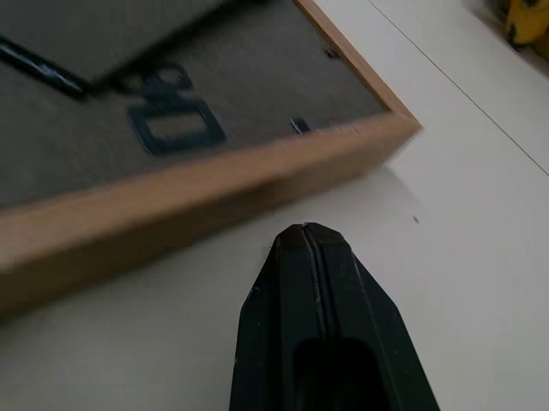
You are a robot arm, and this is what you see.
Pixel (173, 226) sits 8.1 cm from the camera.
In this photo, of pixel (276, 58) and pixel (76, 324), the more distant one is pixel (276, 58).
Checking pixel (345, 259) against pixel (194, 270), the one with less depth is pixel (345, 259).
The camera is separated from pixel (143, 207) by 7.2 cm.
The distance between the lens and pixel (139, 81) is 9.9 cm.
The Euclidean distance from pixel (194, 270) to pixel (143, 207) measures 2.8 cm.
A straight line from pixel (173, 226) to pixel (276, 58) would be 7.8 cm long.
